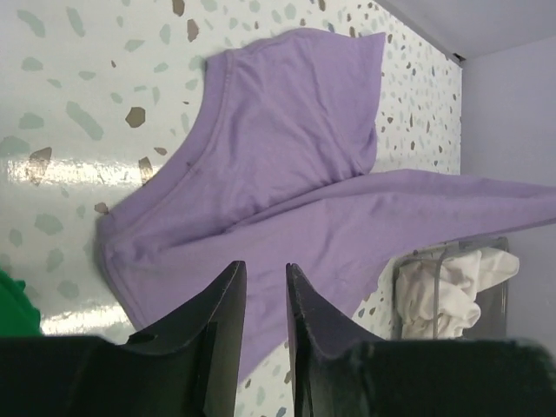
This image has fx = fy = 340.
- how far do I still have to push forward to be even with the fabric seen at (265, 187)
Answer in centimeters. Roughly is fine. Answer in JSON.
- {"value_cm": 19}
